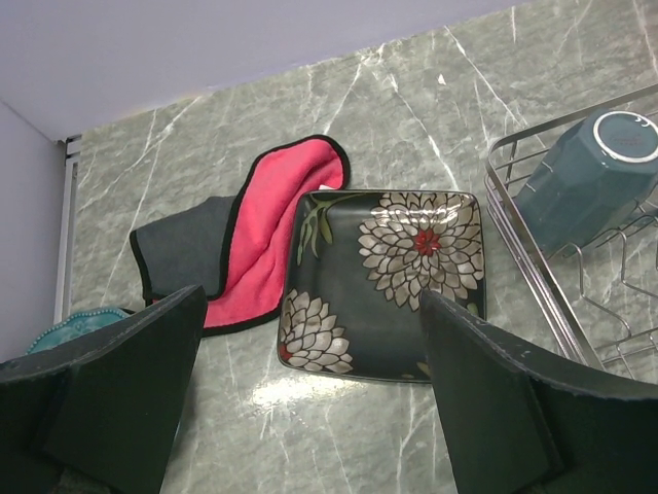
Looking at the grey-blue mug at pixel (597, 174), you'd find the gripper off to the left in this shot.
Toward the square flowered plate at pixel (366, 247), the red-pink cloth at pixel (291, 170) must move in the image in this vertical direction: down.
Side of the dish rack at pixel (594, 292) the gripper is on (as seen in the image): left
